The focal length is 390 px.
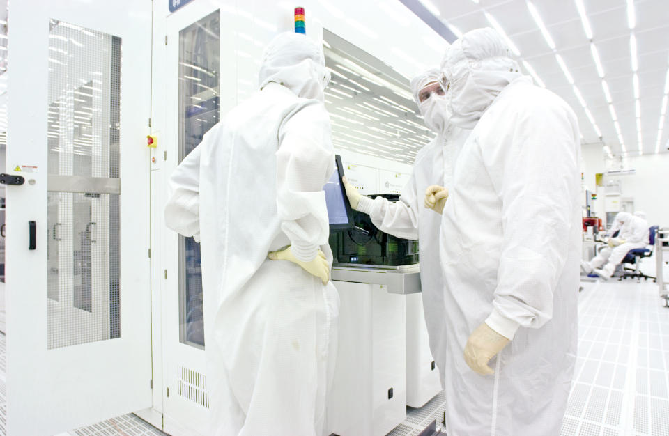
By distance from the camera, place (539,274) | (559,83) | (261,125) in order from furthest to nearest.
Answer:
(559,83) > (261,125) > (539,274)

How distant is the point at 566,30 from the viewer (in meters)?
5.29

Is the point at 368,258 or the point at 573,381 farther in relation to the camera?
the point at 573,381

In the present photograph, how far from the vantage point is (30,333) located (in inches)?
75.7

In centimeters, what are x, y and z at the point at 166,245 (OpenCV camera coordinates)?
(-92, 15, 216)

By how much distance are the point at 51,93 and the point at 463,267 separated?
7.17 feet

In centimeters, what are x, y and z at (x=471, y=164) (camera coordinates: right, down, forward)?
(38, -15, 109)

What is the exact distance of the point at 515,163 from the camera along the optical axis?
38.3 inches

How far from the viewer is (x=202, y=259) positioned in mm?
1276

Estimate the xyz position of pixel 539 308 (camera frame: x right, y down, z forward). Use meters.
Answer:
(0.47, 0.21, 0.91)

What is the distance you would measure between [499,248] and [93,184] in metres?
2.07

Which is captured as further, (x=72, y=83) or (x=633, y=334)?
(x=633, y=334)

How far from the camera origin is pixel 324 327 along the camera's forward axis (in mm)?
1172

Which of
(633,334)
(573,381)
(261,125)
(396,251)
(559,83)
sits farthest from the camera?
(559,83)

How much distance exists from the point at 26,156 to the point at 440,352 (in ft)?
6.97

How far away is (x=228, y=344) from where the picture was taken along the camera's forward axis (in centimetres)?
116

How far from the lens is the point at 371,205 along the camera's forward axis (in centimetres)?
181

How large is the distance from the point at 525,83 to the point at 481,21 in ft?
15.3

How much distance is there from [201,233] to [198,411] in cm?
120

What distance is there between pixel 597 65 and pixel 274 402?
298 inches

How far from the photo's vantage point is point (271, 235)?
113 centimetres

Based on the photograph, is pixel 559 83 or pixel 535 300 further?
pixel 559 83

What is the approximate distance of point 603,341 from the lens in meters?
3.67
